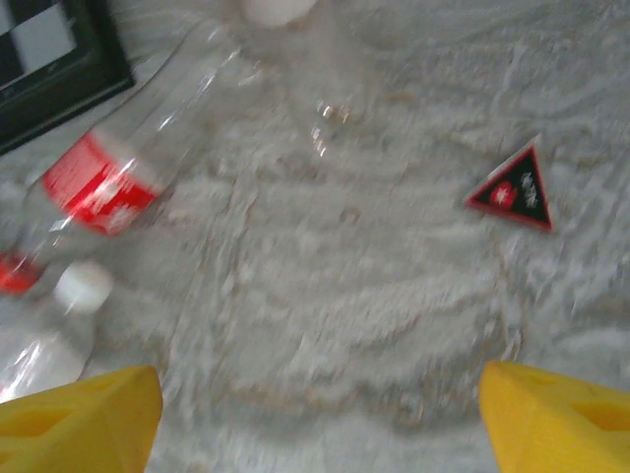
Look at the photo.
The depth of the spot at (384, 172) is 10.9 in.
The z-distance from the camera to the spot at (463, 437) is 9.9 in.
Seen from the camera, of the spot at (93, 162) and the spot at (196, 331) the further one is the spot at (196, 331).
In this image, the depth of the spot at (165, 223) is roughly 11.8 in.
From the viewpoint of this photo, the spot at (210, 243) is 11.5 in away.
